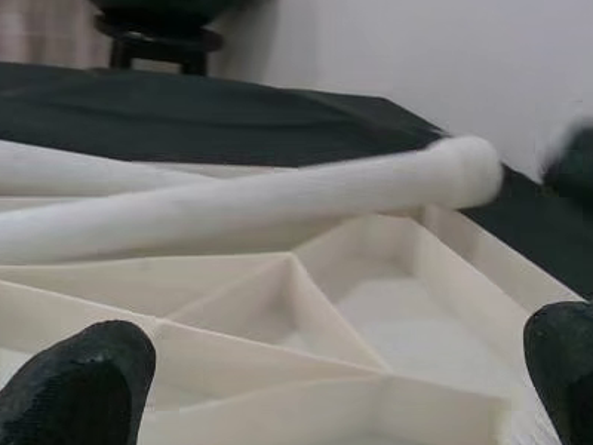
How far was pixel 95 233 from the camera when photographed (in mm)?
295

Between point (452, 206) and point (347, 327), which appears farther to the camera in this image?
point (452, 206)

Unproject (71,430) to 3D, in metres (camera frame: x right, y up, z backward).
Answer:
(-0.027, -0.025, -0.070)

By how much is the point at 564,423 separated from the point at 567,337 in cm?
1.3

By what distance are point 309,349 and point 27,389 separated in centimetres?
21.6

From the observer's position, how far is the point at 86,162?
0.337m

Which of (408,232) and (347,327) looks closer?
(347,327)

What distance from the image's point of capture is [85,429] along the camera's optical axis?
73 millimetres

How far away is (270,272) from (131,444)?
213 mm

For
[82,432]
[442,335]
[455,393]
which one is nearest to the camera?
[82,432]

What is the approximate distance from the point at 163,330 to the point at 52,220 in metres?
0.094

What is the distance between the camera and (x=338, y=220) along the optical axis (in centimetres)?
36.0

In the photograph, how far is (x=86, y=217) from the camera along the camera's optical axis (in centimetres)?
29.6

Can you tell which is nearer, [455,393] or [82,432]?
[82,432]

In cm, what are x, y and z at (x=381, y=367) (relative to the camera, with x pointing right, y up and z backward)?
(3.4, -5.8, -23.7)

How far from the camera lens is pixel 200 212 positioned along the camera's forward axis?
31.4 centimetres

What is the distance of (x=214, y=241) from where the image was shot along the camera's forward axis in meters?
0.324

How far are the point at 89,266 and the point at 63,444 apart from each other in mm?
217

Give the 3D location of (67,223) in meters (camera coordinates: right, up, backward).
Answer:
(-0.110, -0.001, -0.292)

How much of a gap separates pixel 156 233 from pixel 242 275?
4.9 cm

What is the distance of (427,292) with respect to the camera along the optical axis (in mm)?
360

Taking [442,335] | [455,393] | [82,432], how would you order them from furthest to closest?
[442,335] > [455,393] > [82,432]

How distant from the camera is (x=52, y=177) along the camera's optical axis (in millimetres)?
327
